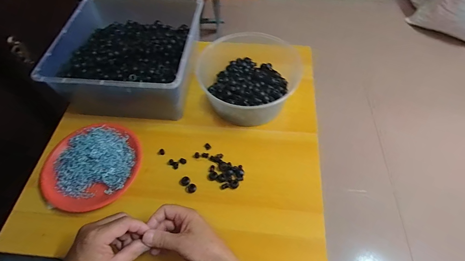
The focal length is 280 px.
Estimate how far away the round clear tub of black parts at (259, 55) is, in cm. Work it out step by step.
Edge pixels: (195, 75), (302, 75)
Real size: about 25.2 cm
Apparent size = 302 - 195 = 107 px
Depth = focal length * real size / apparent size = 280 * 25.2 / 107 = 65.9 cm
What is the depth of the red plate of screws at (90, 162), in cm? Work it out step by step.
Edge pixels: (42, 167), (140, 167)
Real size: about 20.8 cm
Apparent size = 140 - 42 = 98 px
Depth = focal length * real size / apparent size = 280 * 20.8 / 98 = 59.4 cm
